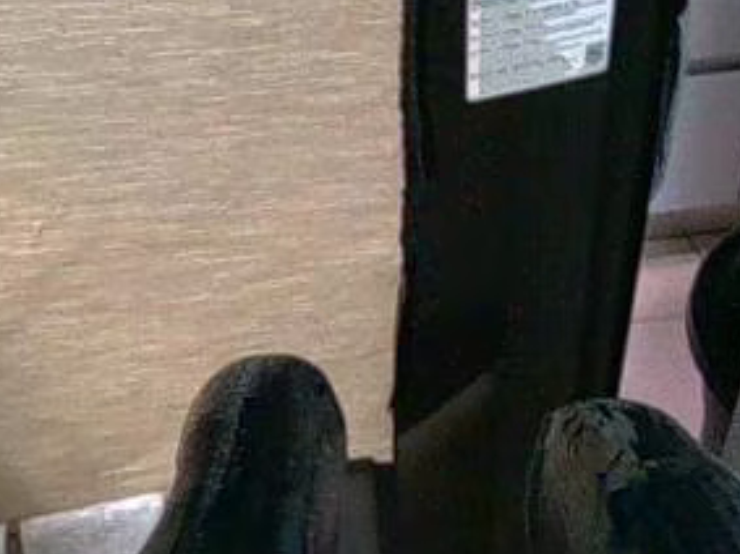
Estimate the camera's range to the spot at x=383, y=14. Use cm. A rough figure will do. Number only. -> 42
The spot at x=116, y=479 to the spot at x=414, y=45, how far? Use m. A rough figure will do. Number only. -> 0.25
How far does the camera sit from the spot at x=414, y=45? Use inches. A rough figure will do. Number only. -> 17
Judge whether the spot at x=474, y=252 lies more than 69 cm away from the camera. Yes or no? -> No.
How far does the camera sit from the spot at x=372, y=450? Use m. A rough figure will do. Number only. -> 0.51
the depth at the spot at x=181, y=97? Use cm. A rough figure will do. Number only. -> 41
